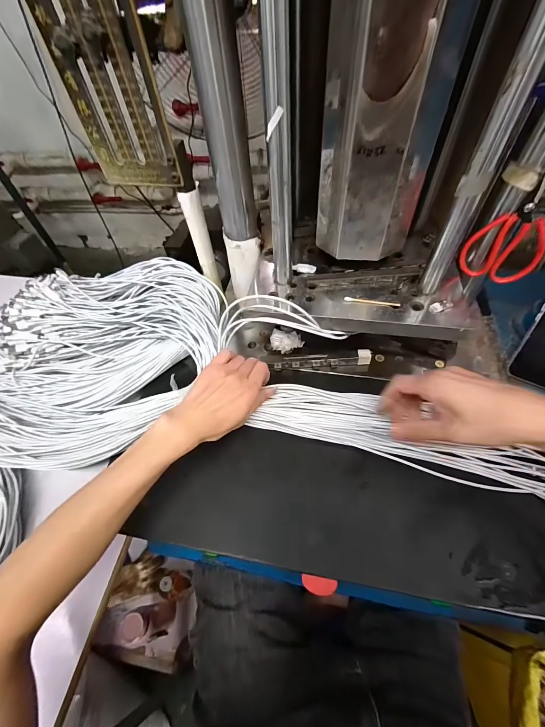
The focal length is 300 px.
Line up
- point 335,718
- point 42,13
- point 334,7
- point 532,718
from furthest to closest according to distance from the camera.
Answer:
point 532,718 → point 335,718 → point 42,13 → point 334,7

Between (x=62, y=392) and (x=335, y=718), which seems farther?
(x=62, y=392)

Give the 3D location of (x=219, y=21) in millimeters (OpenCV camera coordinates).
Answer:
(-49, -315, 277)

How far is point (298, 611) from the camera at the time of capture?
43.4 cm

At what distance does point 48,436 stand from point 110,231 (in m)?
2.046

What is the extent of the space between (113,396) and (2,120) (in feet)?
6.612

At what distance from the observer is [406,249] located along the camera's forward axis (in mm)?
504

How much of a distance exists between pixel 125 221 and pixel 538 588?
2438 mm

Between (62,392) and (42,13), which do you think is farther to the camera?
(62,392)

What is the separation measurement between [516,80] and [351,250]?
18.6 cm

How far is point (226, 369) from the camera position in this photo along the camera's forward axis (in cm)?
39.3

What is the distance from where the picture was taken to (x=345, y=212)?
0.337 m

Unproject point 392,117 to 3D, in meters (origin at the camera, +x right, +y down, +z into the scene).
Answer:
(0.105, -0.216, 0.263)

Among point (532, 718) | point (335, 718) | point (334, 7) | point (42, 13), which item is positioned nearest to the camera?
point (334, 7)

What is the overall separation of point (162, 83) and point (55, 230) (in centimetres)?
209.3

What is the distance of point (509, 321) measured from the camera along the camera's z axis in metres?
0.508

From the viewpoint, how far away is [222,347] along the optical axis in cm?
42.7

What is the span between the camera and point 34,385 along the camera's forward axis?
18.98 inches

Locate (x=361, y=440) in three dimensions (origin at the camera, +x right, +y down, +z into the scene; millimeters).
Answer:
(116, 100, 389)

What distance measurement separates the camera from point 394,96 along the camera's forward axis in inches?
9.97

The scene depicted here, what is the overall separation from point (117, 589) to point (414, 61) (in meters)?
1.274

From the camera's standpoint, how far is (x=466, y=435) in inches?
10.34

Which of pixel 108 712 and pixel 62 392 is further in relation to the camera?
pixel 108 712
